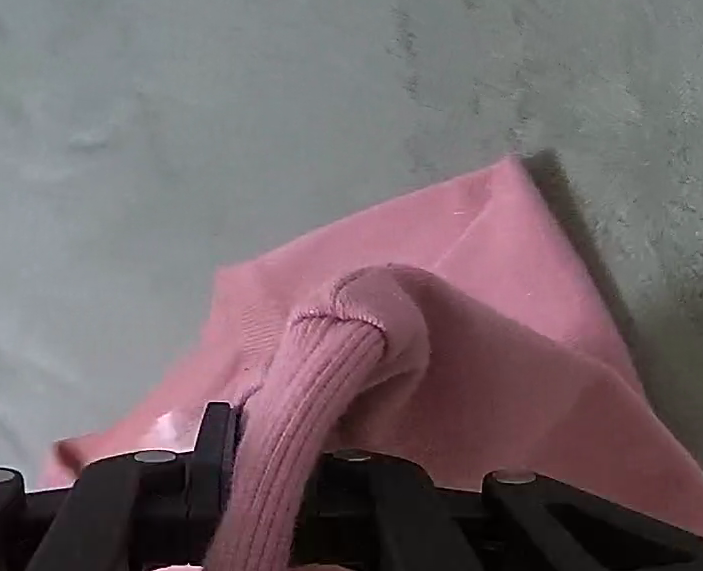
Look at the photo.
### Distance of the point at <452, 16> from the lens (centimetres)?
26.8 centimetres.

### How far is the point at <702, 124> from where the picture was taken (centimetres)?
Somewhere near 20.7 centimetres.

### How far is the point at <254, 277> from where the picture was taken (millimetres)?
It's about 309 millimetres away.

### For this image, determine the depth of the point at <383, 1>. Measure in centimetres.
28.9 centimetres, roughly.

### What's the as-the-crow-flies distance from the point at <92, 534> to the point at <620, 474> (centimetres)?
Somewhere around 13.9 centimetres.

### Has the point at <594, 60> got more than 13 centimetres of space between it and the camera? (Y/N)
Y

